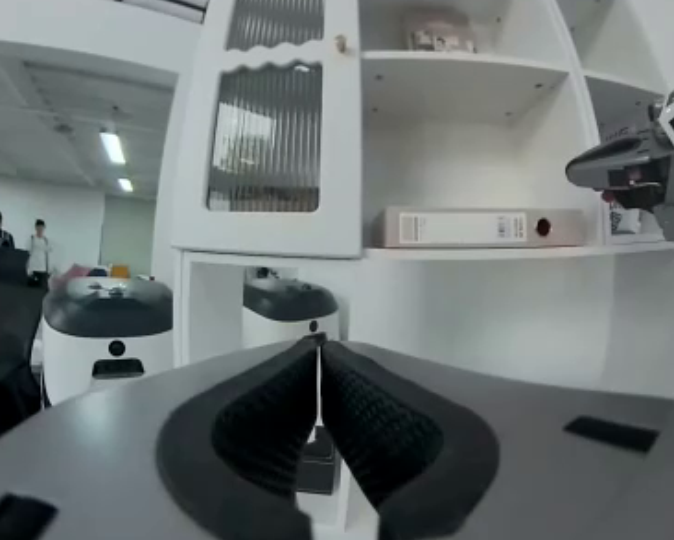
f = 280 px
depth from camera for the point at <321, 161>
Tell me briefly.
Maybe 36.3 centimeters.

Estimate how far the shelf located at <459, 253> lies from the point at <197, 305> in the physical scene. Tell me briefly.
41.1 centimeters or so.

Determine whether the shelf located at <459, 253> is positioned at a distance of less than 70 centimeters from the camera. (Y/N)
Y

Tell me which of the point at <393, 56> and the point at <70, 349> sits nearer to the lens. Tell me briefly.
It's the point at <393, 56>.

is the point at <59, 247> closer than 200 centimeters to the camera
(Y/N)
N

Which object lies further away from the lens, the point at <197, 305> or the point at <157, 26>? Tell me briefly.
the point at <157, 26>

Depth reading at the point at <358, 11>? Tell me briefly.
Roughly 33.2 centimeters from the viewpoint.

